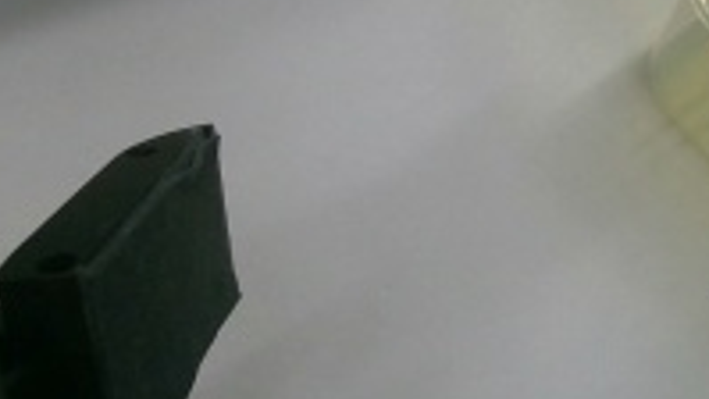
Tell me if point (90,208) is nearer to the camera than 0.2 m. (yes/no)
yes

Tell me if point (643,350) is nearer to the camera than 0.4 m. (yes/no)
yes

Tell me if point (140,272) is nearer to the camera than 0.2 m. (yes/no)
yes

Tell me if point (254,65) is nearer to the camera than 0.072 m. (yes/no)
no

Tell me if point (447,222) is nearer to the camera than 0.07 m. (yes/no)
no

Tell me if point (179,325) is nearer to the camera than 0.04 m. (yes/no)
no

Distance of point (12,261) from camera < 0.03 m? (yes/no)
no

